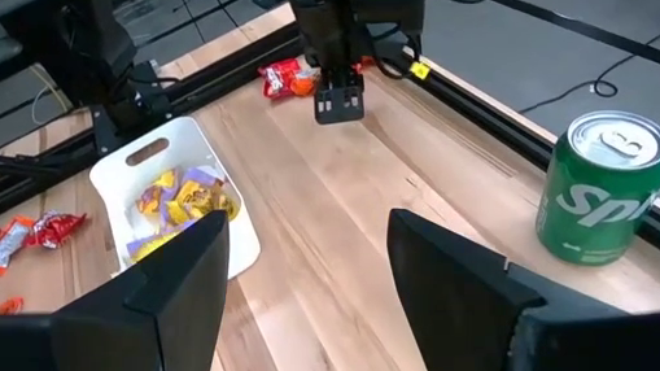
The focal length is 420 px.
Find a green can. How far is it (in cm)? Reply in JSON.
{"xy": [608, 171], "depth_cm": 27.0}
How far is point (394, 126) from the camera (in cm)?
51.9
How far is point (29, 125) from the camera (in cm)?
256.5
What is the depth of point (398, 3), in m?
0.374
